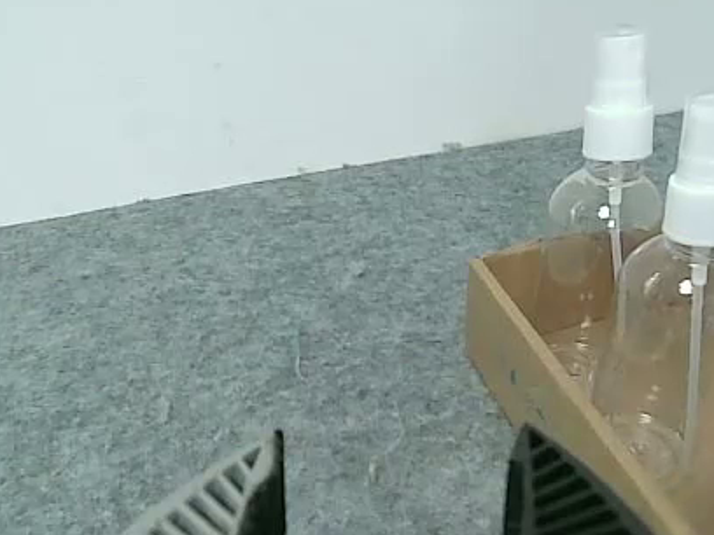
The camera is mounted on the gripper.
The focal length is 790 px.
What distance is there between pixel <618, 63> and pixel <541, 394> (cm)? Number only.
10.3

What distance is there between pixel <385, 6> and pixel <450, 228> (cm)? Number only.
13.0

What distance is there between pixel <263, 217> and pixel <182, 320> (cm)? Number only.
8.0

